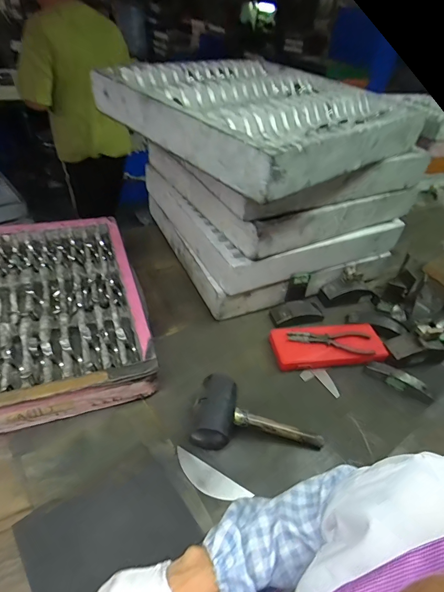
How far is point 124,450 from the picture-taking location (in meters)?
0.597

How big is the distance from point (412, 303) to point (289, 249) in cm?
40.9

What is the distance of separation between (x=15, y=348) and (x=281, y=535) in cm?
57.5

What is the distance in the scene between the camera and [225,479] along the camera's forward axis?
57.3cm

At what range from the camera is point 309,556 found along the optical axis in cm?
38.1

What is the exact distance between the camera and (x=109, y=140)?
5.321ft

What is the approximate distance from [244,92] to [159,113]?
0.828 ft

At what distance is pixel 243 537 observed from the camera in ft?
1.286

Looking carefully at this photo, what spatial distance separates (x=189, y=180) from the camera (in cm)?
86.3

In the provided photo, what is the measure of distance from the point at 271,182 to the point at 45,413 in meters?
0.520

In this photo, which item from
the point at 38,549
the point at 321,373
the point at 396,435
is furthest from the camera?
the point at 321,373

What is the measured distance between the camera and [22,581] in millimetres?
452

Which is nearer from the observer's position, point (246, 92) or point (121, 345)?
point (121, 345)

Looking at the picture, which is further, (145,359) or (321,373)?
(321,373)

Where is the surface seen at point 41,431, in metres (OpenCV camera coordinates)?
(-0.307, 0.230, 0.596)

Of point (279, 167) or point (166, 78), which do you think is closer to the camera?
point (279, 167)

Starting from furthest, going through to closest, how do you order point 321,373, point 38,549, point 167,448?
point 321,373 > point 167,448 > point 38,549

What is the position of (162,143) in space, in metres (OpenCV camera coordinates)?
(-0.114, -0.292, 0.671)

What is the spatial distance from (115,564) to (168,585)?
158mm

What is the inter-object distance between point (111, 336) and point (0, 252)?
41.6 cm

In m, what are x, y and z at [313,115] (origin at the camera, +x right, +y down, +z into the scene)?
(0.187, -0.372, 0.722)

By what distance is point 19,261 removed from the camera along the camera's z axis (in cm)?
89.4

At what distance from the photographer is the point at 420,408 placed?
733 mm
